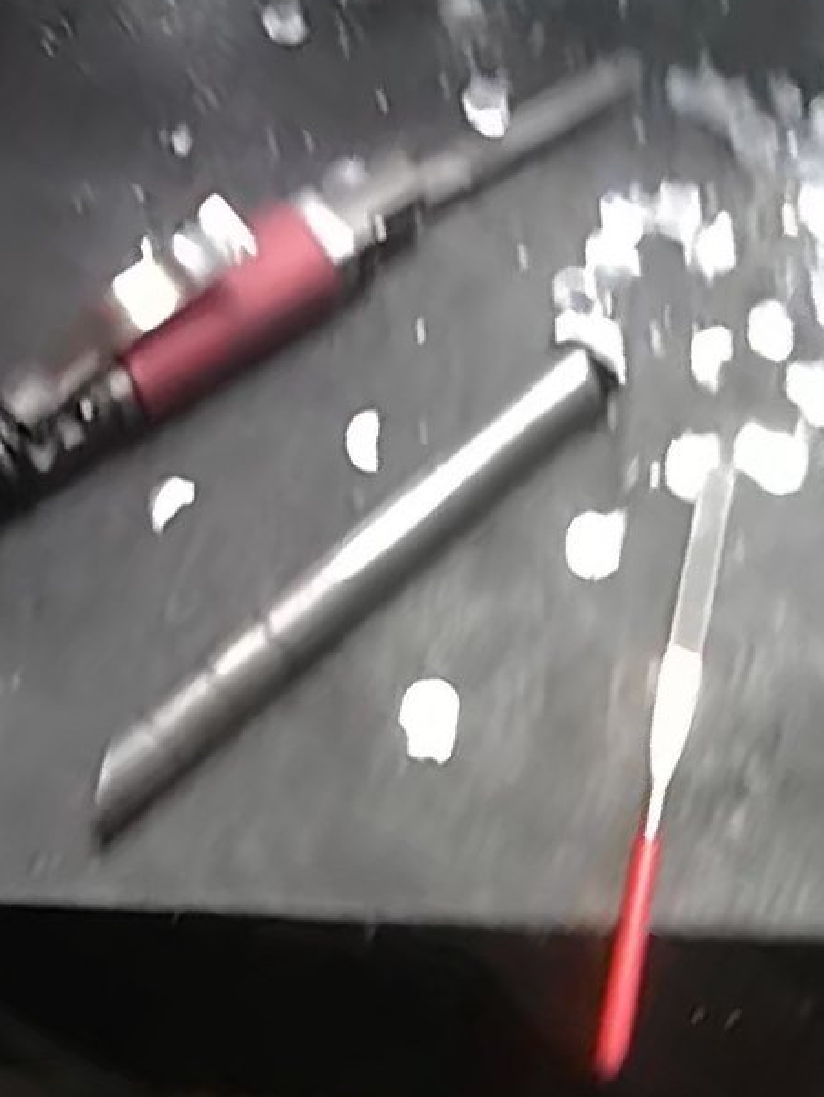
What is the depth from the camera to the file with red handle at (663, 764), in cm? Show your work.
Opposite edges: (721, 459), (601, 1081)
Actual size across the view ≈ 17.1 cm
Size in pixels = √((721 − 601)² + (1081 − 459)²) = 633 px
Focal length ≈ 1210 px
Distance = focal length × actual size / size in pixels = 1210 × 17.1 / 633 = 32.7 cm
